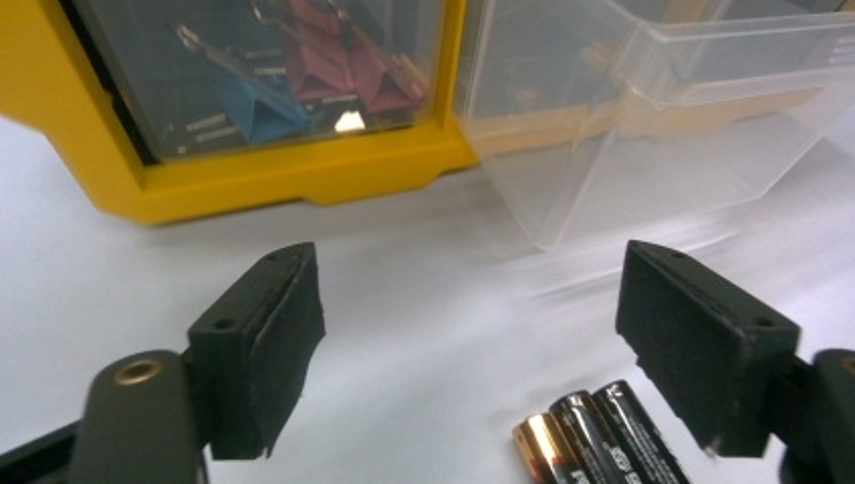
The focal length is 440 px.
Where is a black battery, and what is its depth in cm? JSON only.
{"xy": [607, 462], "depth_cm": 12.4}
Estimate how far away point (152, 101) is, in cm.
14.8
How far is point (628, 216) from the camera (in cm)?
15.8
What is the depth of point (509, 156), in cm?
16.0
